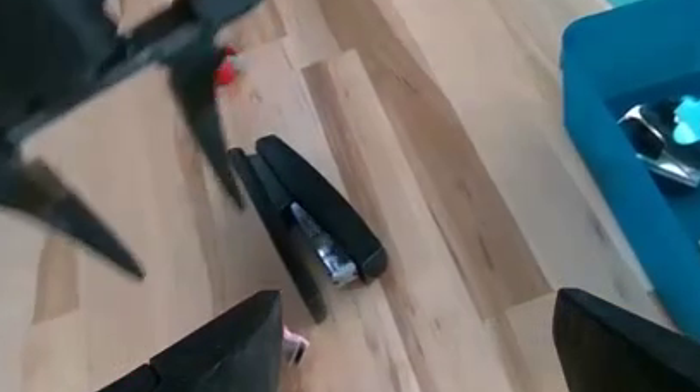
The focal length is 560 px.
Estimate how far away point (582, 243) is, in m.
0.319
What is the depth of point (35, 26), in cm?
17.5
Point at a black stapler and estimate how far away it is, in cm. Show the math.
Location: (301, 205)
Endpoints: (272, 238), (345, 199)
Size in the image = √((345 − 272)² + (238 − 199)²) = 83 px
Actual size ≈ 4.7 cm
Depth = focal length × actual size / size in the image = 560 × 4.7 / 83 = 31.7 cm
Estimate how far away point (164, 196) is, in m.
0.383
